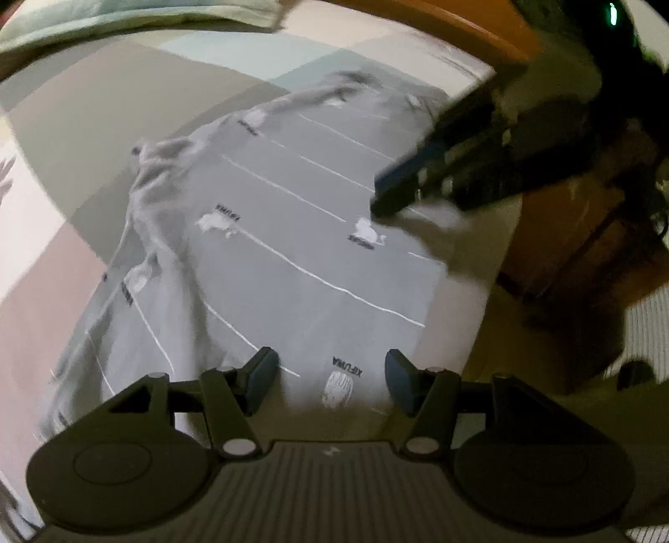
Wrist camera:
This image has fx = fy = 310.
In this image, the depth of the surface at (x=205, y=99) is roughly 245 mm.
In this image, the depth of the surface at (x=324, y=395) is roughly 149 mm.
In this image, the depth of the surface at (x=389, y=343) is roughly 168 mm.
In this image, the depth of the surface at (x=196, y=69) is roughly 273 mm.
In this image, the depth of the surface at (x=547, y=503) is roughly 35 mm.
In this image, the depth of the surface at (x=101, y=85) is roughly 243 mm.
